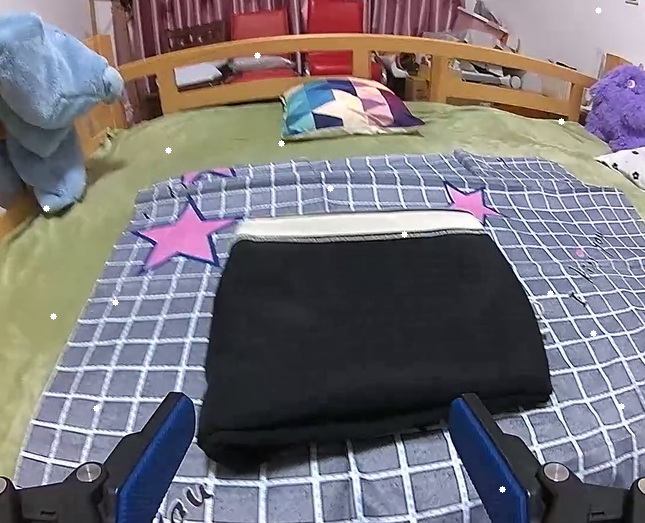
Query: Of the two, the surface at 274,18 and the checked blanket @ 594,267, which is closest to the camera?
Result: Pretty sure it's the checked blanket @ 594,267.
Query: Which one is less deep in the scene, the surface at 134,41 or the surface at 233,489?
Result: The surface at 233,489, by the look of it.
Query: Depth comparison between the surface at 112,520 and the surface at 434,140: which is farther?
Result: The surface at 434,140 is further.
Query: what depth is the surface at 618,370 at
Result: Estimated at 306 mm.
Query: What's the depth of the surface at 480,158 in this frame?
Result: Estimated at 763 mm.
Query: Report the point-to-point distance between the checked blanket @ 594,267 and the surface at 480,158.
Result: It comes to 392 mm.
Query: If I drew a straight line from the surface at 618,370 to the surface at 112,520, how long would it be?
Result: It's about 470 mm.
